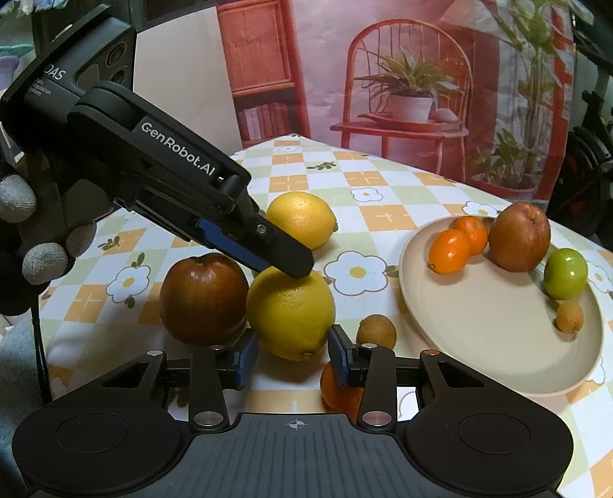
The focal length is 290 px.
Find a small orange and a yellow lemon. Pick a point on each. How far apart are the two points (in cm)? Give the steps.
Small orange: pixel (450, 251), depth ≈ 20.5 cm
Yellow lemon: pixel (290, 313), depth ≈ 14.2 cm
Gap in the image plane ≈ 13.2 cm
Depth gap = 20.5 − 14.2 = 6.3 cm
Distance = √(gap in the image plane² + depth gap²) = √(13.2² + 6.3²) = 14.6 cm
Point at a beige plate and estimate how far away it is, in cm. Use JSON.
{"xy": [486, 315], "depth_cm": 18.3}
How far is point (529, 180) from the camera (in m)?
0.789
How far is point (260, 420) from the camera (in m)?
0.056
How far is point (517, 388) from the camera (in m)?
0.125
